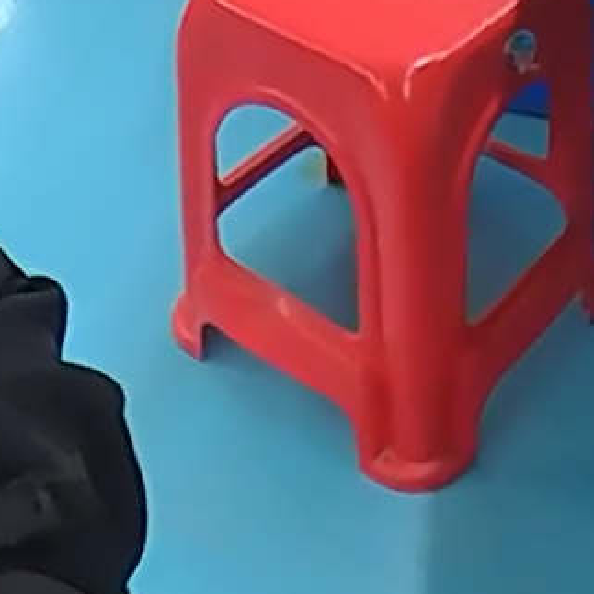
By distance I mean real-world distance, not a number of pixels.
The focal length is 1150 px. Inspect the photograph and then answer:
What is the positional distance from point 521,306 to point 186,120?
0.485 metres

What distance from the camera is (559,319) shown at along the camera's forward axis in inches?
54.00

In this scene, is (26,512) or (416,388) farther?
(416,388)

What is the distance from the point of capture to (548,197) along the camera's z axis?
138.8cm

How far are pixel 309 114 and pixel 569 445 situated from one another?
20.69 inches

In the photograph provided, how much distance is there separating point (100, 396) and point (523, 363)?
109.5 centimetres

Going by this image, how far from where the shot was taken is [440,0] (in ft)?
3.361

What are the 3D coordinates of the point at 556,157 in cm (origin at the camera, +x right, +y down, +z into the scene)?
(31.0, -16.6, 134.7)

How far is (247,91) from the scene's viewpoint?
1089mm

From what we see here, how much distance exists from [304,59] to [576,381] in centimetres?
55.5

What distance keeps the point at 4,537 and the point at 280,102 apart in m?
0.829

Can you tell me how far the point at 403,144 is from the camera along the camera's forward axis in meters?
1.020

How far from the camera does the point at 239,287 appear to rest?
1233 mm

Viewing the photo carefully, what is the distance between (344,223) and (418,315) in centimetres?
47.0

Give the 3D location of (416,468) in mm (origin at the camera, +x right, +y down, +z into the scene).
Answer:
(127, 179, 1233)

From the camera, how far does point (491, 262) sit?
1.448 metres

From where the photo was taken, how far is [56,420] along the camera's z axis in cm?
30.4

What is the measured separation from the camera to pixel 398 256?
1070mm

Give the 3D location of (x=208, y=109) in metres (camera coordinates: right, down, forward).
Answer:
(-0.088, -0.188, 1.149)
